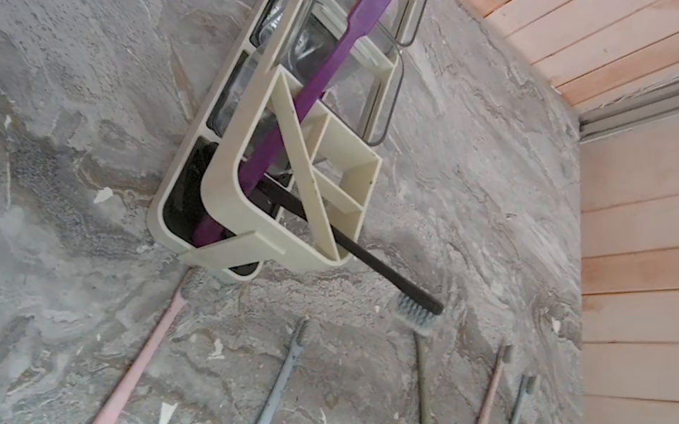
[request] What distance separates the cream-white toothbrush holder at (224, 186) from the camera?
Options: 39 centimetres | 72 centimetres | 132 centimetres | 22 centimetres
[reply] 22 centimetres
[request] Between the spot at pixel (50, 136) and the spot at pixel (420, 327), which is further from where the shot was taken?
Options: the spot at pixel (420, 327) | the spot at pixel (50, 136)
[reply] the spot at pixel (420, 327)
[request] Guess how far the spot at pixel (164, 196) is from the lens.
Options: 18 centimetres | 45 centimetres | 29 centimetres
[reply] 29 centimetres
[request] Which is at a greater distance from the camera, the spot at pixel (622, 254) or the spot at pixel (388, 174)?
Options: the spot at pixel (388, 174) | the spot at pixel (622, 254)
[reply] the spot at pixel (622, 254)
